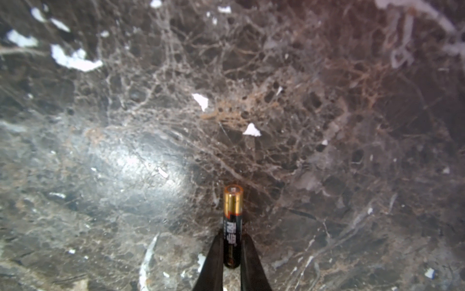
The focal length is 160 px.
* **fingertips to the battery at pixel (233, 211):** 0.9 inches
